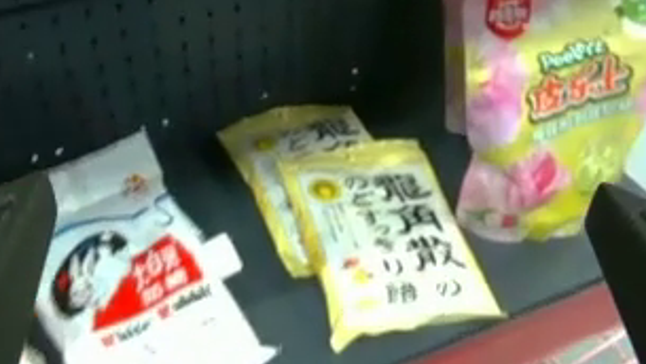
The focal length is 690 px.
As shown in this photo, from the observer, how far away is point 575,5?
0.509 m

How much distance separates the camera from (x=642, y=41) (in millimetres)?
517

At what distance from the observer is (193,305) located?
0.472 metres

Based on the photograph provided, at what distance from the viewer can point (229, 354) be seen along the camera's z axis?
1.528ft

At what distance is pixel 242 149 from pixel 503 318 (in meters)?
0.265

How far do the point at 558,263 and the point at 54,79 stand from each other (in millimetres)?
430

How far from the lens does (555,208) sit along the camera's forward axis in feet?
1.858

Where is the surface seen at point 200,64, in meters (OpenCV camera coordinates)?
(-0.106, -0.100, 0.603)

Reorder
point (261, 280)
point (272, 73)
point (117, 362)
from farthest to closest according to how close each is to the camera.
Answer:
point (272, 73) → point (261, 280) → point (117, 362)

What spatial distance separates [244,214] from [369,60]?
211 millimetres

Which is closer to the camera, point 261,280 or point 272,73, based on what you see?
point 261,280

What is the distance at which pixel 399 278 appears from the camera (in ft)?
1.692

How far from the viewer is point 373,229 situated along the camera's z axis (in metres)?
0.545

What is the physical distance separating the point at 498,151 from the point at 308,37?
0.690ft

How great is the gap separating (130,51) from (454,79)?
288 mm

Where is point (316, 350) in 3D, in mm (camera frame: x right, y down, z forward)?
(-4, 121, 490)

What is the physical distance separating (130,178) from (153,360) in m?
0.156

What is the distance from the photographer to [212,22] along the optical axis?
1.920 feet

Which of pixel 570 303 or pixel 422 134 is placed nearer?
pixel 570 303

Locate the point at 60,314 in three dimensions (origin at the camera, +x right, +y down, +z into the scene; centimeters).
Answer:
(-17.6, 8.9, 45.1)

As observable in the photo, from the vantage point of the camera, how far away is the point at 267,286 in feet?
1.734

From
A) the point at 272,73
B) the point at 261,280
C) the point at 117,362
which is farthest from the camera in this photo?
the point at 272,73

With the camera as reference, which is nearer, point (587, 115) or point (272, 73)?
point (587, 115)
